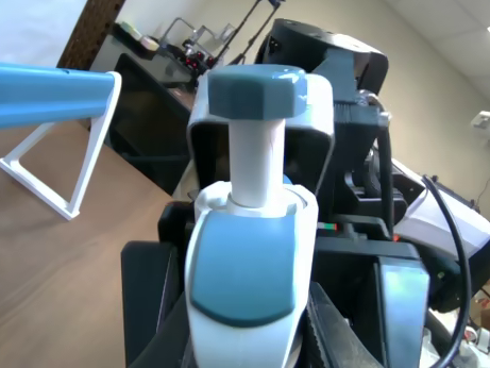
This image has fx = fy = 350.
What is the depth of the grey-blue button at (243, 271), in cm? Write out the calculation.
Actual size: about 2.1 cm
Opposite edges: (241, 327), (246, 217)
Size in pixels = sqrt((246 - 241)^2 + (327 - 217)^2) = 110 px
Distance from the camera = focal length * actual size / size in pixels = 350 * 2.1 / 110 = 6.7 cm
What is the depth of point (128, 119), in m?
1.26
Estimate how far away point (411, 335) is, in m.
0.12
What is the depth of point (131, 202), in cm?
85.6
